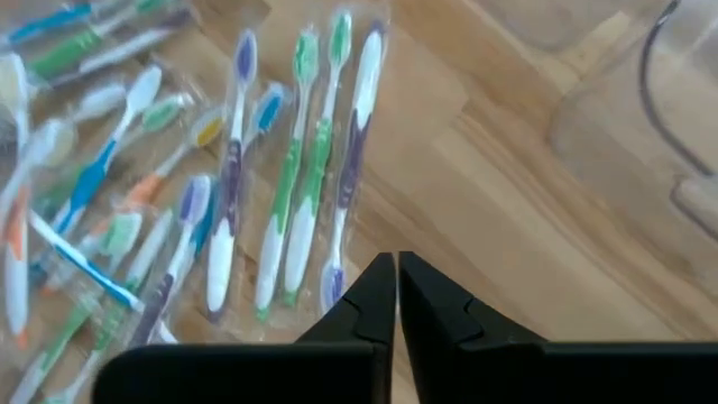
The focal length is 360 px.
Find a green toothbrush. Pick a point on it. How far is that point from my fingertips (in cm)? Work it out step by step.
Where the fingertips would meet: at (402, 263), depth ≈ 10.9 cm
Green toothbrush: at (307, 44), depth ≈ 23.1 cm
Ahead = object depth - fingertip depth = 23.1 - 10.9 = 12.2 cm
Right of the fingertips ≈ -4.8 cm
Down from the fingertips ≈ -11.9 cm
Distance = sqrt(ahead^2 + right^2 + down^2) = sqrt(12.2^2 + (-4.8)^2 + (-11.9)^2) = 17.7 cm
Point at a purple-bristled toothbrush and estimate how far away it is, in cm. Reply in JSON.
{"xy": [332, 279], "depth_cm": 22.8}
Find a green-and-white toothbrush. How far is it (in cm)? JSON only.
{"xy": [340, 43], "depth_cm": 22.8}
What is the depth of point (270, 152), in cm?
23.2
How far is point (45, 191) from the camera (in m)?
0.23
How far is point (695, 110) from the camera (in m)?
0.21
